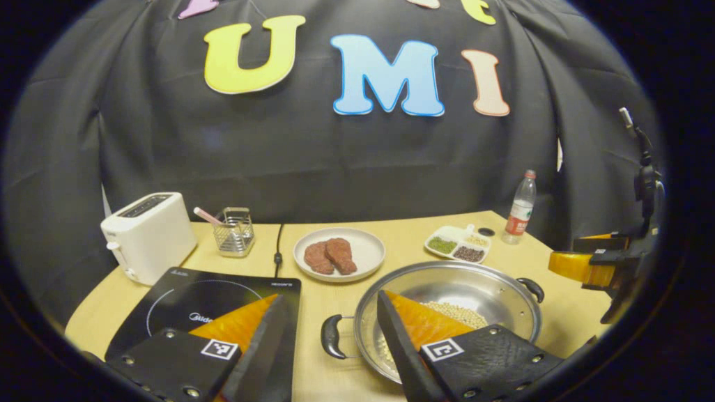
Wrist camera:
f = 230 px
Who's closer to the camera, the surface at (x=208, y=113) or the black induction cooktop at pixel (x=187, y=295)?

the black induction cooktop at pixel (x=187, y=295)

Camera-to-steel pot at pixel (x=472, y=279) range?

approximately 32.9 centimeters

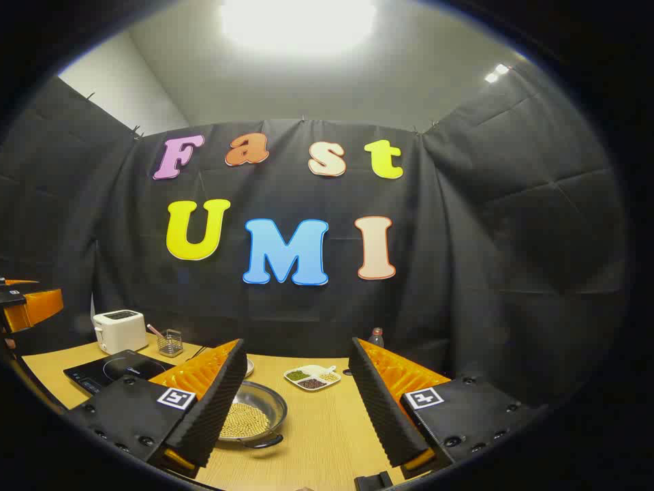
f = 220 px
Who's closer to the camera, the surface at (x=179, y=354) or the surface at (x=148, y=223)?

the surface at (x=179, y=354)

Camera-to-surface at (x=366, y=140) range?

approximately 112.5 centimeters

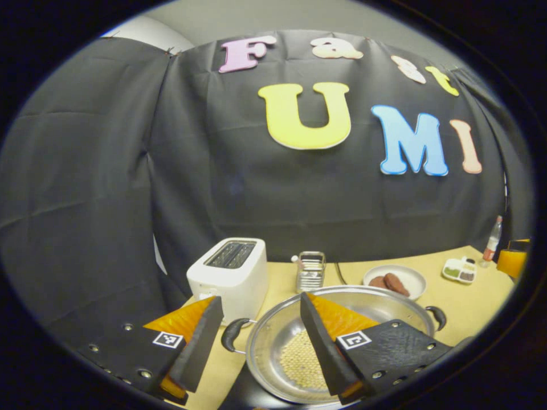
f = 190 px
Who's closer to the camera, the white toaster at pixel (x=231, y=276) or the surface at (x=175, y=109)?

the white toaster at pixel (x=231, y=276)

Camera-to-surface at (x=232, y=302) range?

approximately 27.2 centimeters

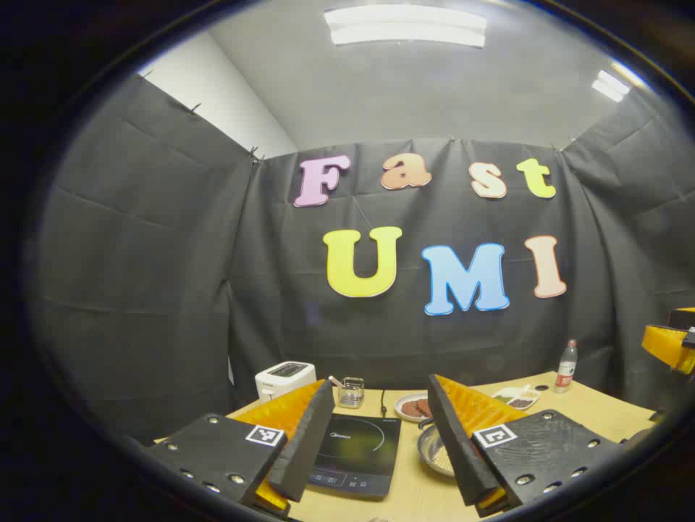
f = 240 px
Who's closer to the camera, the small plate at pixel (x=413, y=407) or the surface at (x=414, y=301)?

the small plate at pixel (x=413, y=407)

Camera-to-surface at (x=287, y=288) range?

approximately 107.6 centimeters

